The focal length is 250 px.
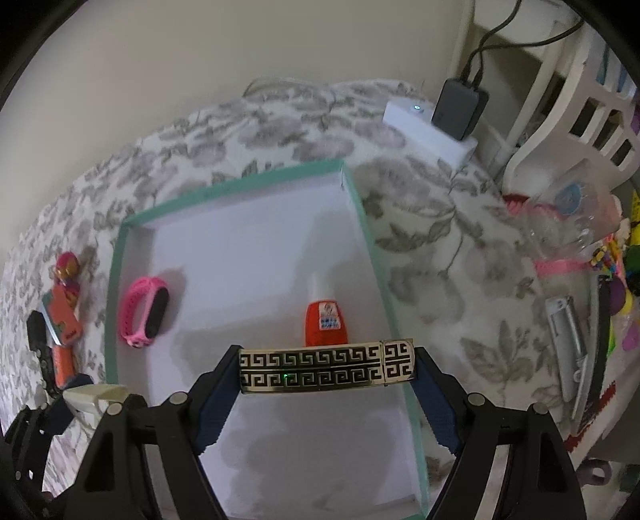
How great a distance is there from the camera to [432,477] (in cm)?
13.0

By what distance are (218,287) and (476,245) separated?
0.758 ft

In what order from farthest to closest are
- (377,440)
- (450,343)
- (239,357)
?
(450,343) > (377,440) > (239,357)

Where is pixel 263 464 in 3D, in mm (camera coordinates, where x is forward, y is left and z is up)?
(139, 45, -133)

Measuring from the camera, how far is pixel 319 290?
0.582 feet

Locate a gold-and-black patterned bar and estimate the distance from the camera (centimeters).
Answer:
(328, 370), 10.1 centimeters

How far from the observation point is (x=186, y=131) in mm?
274

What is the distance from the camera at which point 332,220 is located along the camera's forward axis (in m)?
0.204

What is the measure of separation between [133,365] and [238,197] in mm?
184

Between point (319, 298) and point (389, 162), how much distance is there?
16.7 cm

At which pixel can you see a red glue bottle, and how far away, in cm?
(326,320), 15.5 cm

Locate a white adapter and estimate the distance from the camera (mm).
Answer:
[424,132], 229 mm

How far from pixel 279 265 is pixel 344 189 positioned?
0.091m

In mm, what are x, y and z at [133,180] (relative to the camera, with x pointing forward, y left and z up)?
(247, 269, 143)

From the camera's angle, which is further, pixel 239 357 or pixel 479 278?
pixel 479 278

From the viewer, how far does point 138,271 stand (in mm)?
194

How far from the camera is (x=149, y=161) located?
0.258m

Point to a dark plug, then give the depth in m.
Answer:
[460, 108], 0.174 m

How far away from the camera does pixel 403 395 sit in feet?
0.503

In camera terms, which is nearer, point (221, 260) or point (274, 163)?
point (221, 260)

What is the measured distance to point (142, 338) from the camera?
15.6 centimetres
